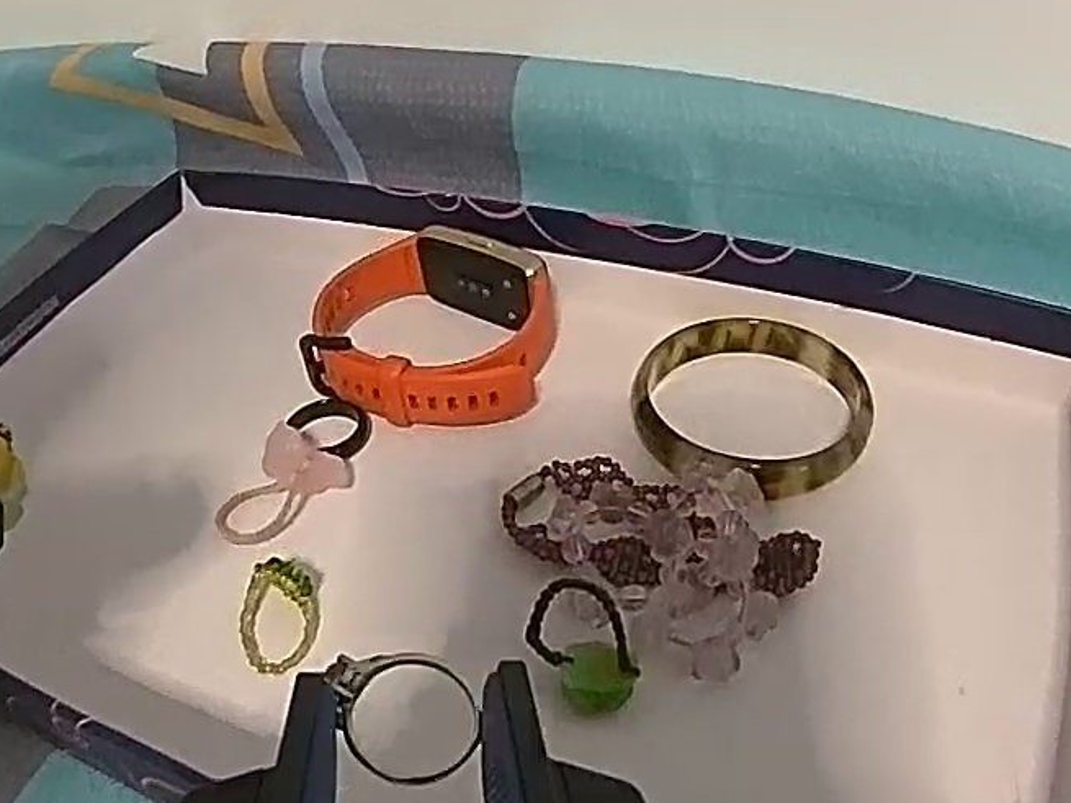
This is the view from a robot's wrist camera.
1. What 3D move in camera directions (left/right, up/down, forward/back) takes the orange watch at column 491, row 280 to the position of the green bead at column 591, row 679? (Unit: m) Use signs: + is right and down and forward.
[+0.011, +0.092, -0.091]
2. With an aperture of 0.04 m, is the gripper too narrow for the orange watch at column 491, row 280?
yes
